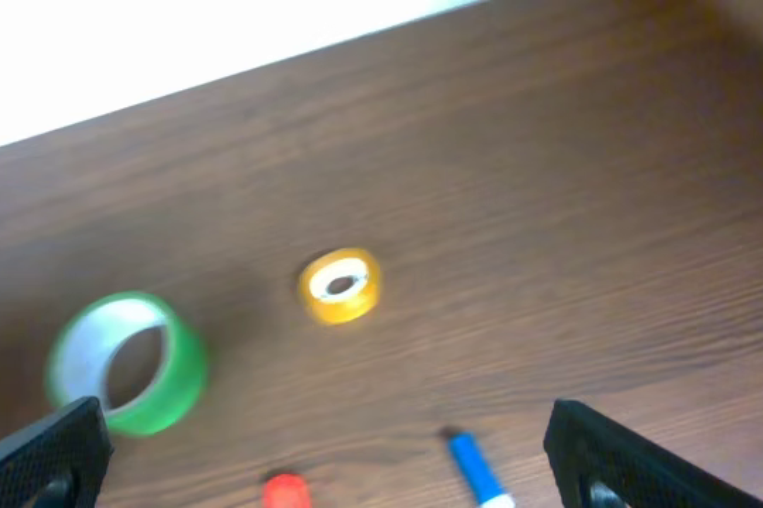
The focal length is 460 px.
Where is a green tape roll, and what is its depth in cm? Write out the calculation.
Location: (129, 312)
Edges: (60, 333), (202, 391)
Span in the image = sqrt((202 - 60)^2 + (391 - 333)^2) = 153 px
Physical span ≈ 10.4 cm
Depth = focal length * physical span / span in the image = 460 * 10.4 / 153 = 31.3 cm
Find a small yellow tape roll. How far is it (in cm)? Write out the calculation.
Location: (342, 277)
Edges: (304, 304), (379, 267)
Span in the image = sqrt((379 - 304)^2 + (304 - 267)^2) = 84 px
Physical span ≈ 6.2 cm
Depth = focal length * physical span / span in the image = 460 * 6.2 / 84 = 34.0 cm
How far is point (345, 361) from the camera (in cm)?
32.8
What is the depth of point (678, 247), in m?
0.333
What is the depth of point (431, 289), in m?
0.346
